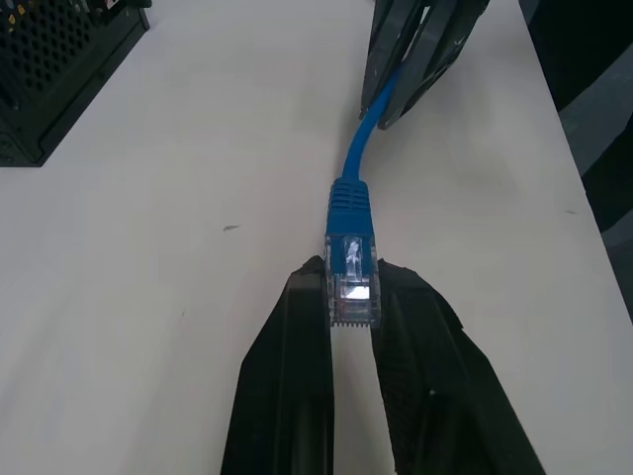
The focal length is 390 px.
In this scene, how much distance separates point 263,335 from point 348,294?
0.024 meters

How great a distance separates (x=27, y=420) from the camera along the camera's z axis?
0.131 metres

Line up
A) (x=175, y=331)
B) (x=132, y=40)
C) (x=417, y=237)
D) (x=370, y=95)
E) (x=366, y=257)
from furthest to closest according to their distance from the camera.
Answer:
(x=132, y=40) → (x=417, y=237) → (x=175, y=331) → (x=370, y=95) → (x=366, y=257)

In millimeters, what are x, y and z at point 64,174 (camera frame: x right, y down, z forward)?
(-141, -36, 216)

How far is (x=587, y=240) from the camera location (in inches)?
6.89

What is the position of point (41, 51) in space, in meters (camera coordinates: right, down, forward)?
(-0.153, -0.104, 0.213)

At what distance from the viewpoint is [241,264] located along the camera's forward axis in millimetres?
170

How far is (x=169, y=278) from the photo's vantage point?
16.7 centimetres

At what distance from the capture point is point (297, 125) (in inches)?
9.11

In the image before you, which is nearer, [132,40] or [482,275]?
[482,275]

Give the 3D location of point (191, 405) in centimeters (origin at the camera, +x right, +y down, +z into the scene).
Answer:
(-4.3, 5.7, 13.3)

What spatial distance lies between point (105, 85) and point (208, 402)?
24.3 centimetres

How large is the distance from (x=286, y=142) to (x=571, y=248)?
0.152 m

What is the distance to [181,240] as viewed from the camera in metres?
0.180

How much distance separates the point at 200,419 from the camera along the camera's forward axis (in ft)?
0.428

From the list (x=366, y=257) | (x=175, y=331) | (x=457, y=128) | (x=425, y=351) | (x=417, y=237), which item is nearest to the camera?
(x=425, y=351)

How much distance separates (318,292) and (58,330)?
12.9 centimetres

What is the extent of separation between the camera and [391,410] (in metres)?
0.077

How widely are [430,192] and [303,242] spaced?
0.070 meters

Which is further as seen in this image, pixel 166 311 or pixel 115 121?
pixel 115 121

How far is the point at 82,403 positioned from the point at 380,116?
0.142m

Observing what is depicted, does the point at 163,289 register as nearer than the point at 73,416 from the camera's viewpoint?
No

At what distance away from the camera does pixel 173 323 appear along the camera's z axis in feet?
0.503
